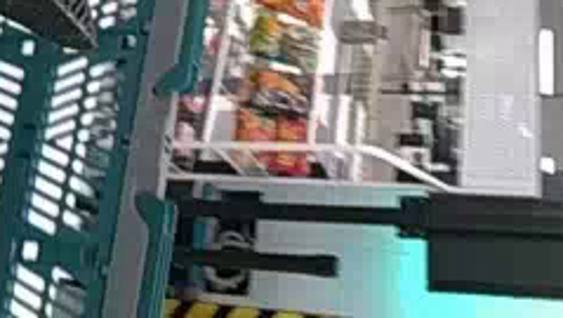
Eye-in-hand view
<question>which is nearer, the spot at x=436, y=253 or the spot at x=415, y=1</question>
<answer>The spot at x=436, y=253</answer>
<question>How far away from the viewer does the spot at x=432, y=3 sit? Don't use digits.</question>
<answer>Eight hundred thirty-four centimetres</answer>
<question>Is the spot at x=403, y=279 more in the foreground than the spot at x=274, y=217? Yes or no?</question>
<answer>No</answer>
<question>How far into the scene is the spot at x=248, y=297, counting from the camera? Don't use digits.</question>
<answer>Two hundred nineteen centimetres</answer>
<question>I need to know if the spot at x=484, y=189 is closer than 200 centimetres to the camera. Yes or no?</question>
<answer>Yes</answer>
